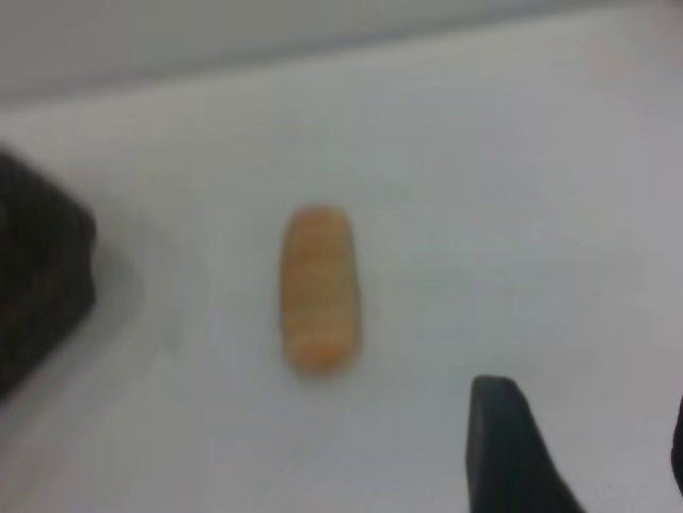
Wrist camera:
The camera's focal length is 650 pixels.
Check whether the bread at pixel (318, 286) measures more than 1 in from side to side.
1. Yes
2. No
1
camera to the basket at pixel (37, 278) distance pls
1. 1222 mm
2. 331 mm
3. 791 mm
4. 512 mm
4
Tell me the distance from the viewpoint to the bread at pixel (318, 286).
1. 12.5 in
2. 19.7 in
2
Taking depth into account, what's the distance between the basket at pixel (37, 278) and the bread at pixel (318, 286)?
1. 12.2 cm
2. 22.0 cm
2
